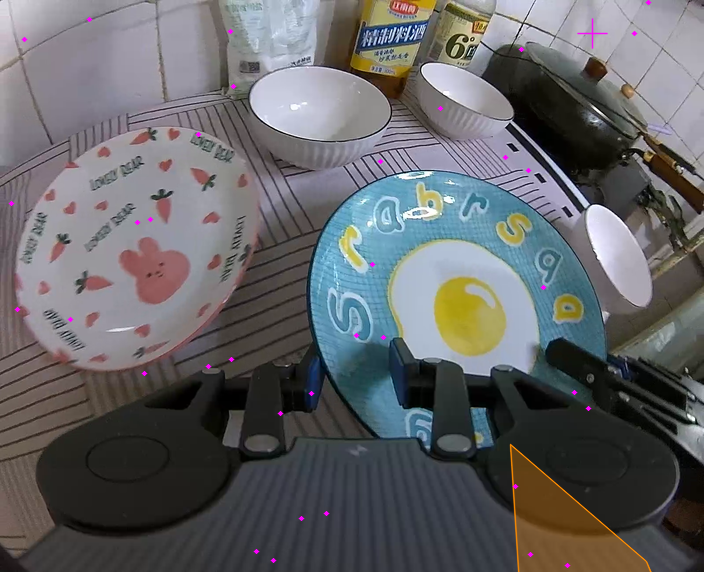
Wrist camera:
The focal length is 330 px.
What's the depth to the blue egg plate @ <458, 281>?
0.201 m
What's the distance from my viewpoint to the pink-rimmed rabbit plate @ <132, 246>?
0.203 m
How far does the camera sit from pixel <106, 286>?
0.183 m
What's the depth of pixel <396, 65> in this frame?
0.330 m
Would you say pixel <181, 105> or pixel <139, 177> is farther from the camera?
pixel <181, 105>
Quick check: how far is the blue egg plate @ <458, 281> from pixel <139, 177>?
0.264 m
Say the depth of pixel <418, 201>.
0.213 m
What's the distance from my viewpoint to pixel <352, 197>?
0.186 m
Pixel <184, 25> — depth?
0.231 m
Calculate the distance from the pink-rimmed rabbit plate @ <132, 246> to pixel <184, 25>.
0.235 m
